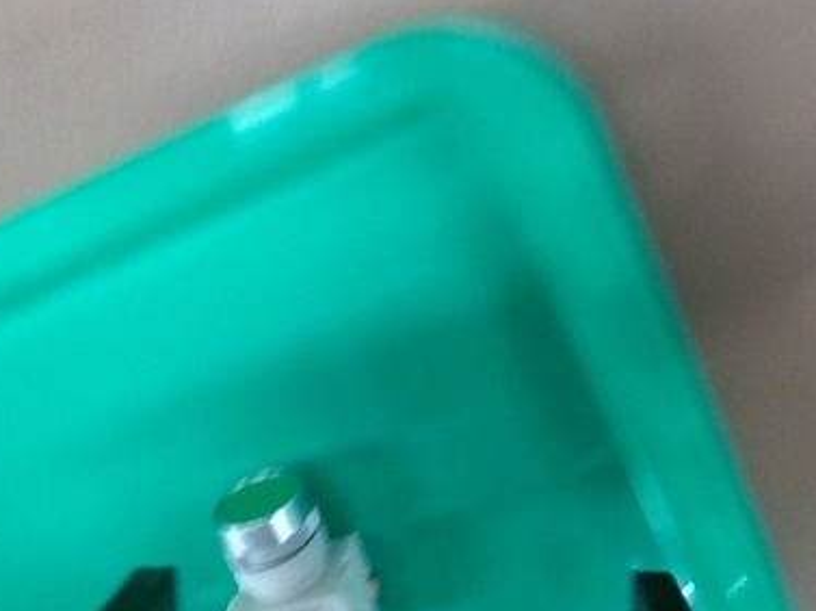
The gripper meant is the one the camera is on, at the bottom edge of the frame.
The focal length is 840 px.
- camera depth of the green tray near [382, 280]: 0.229 metres
- the green tray near [382, 280] left/right from fingers: Left: 0.011 metres
- hand-cam up/down offset from the gripper's centerline to the green tray near [382, 280]: Up: 0.056 metres
